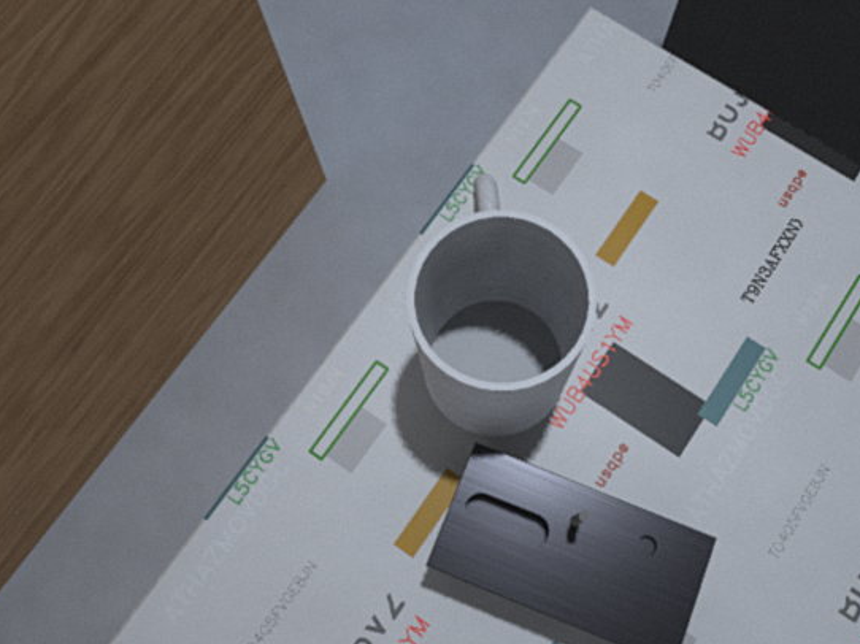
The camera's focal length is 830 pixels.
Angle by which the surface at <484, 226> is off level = 89°
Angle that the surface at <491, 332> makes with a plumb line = 90°
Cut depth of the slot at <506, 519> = 13 mm
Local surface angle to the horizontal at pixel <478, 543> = 0°
